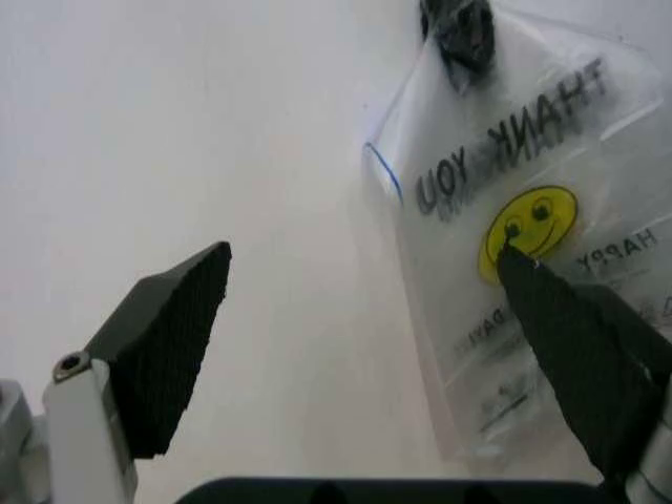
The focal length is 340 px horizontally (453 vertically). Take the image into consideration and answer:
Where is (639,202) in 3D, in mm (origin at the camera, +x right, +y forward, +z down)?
(343, 380, -44)

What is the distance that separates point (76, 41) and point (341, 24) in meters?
0.28

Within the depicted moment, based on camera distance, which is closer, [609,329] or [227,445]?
[609,329]

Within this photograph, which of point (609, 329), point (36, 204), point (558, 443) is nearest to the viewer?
point (609, 329)

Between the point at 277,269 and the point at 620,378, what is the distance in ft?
1.14

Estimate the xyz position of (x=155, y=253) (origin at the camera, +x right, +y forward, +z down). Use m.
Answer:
(-0.194, 0.371, 0.000)

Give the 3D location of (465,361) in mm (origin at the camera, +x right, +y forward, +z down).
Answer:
(151, 389, 92)

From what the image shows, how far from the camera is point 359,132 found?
15.91 inches

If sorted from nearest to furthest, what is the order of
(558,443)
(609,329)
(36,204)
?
1. (609,329)
2. (36,204)
3. (558,443)

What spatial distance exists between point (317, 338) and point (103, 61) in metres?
0.32

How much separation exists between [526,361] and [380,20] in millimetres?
351

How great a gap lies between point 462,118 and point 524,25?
4.16 inches

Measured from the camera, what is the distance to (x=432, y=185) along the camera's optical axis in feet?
1.21

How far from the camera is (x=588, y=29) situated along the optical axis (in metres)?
0.44

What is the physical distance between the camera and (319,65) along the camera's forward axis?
391mm

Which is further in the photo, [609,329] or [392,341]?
[392,341]

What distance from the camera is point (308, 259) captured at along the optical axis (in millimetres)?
402

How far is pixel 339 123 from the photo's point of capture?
0.40 metres

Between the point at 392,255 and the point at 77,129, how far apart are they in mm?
359

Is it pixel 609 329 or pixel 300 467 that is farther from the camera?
pixel 300 467

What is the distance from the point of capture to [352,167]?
1.329ft

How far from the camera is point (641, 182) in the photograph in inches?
14.80

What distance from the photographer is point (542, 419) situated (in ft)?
1.33
